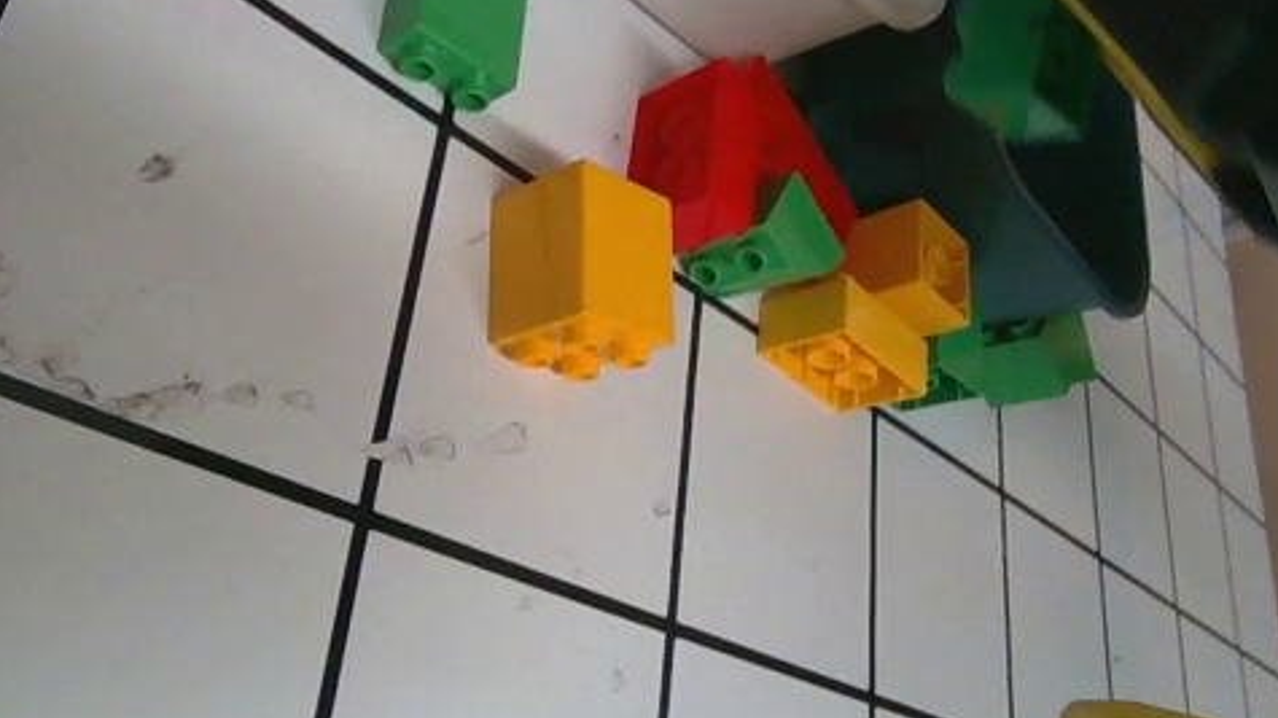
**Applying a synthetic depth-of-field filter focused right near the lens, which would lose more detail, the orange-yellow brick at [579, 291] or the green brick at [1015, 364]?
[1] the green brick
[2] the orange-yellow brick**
[1]

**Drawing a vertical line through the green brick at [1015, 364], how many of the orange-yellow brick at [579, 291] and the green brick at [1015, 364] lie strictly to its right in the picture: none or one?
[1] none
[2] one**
[1]

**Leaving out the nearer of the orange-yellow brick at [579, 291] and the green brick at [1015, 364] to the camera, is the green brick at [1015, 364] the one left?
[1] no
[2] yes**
[2]

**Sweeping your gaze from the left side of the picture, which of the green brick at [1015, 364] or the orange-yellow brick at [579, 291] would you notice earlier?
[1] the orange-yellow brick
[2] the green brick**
[1]

